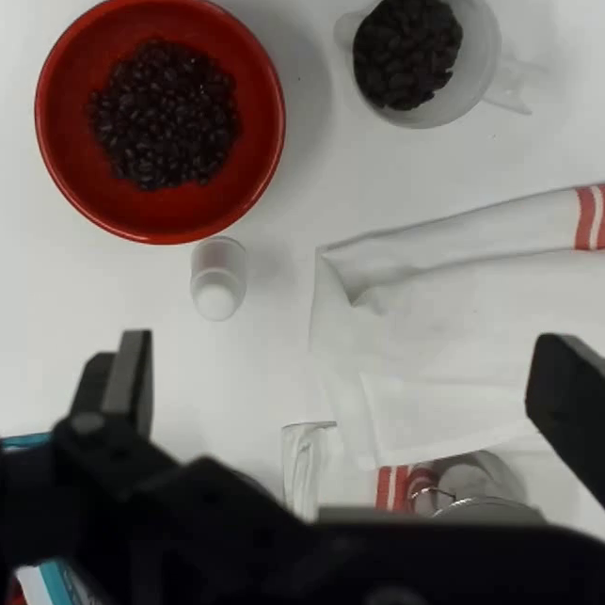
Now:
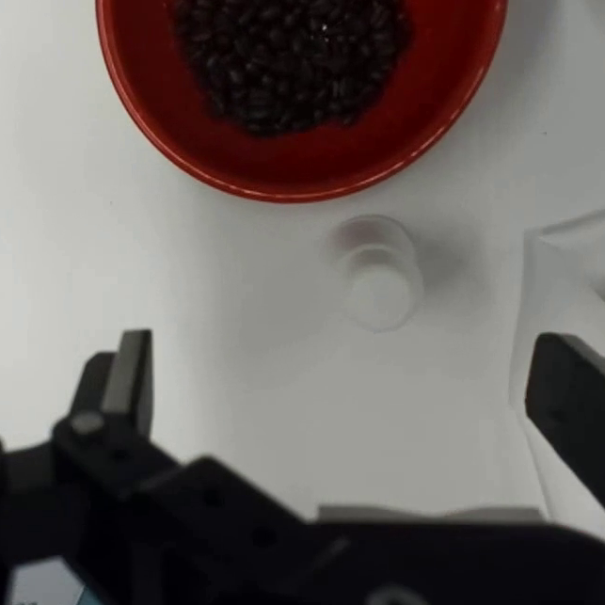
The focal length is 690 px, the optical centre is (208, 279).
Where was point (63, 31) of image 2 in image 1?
[12, 115]
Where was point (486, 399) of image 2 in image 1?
[296, 347]
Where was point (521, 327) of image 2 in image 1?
[314, 312]
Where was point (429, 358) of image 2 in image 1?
[261, 323]
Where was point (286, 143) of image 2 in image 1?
[164, 195]
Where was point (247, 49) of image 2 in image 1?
[137, 135]
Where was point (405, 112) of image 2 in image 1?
[235, 182]
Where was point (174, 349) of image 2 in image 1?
[98, 320]
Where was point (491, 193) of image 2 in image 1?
[295, 224]
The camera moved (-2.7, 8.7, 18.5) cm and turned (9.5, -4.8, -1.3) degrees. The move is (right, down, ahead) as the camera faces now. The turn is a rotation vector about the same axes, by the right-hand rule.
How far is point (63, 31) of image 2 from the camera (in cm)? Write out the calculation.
Match in image 1: (12, 115)
Lens distortion: small
Without the rotation = (12, 115) rotated by (-9.5, 4.8, 1.3) degrees = (80, 231)
Disparity in y = 231 - 31 = 200 px
Pixels from centre = 231 - 279 = -48 px
Depth = (focal length · move down - pixels from centre · move ahead) / disparity = (690 · 8.7 - (-48) · 18.5) / 200 = (6003 - (-888)) / 200 = 6891 / 200 = 34.5 cm
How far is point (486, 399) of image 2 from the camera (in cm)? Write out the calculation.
Match in image 1: (296, 347)
Lens distortion: small
Without the rotation = (296, 347) rotated by (-9.5, 4.8, 1.3) degrees = (356, 470)
Disparity in x = 356 - 486 = -130 px
Pixels from centre = 356 - 208 = 148 px
Depth = (focal length · move right - pixels from centre · move ahead) / disparity = (690 · (-2.7) - 148 · 18.5) / (-130) = (-1863 - 2738) / (-130) = -4601 / (-130) = 35.4 cm
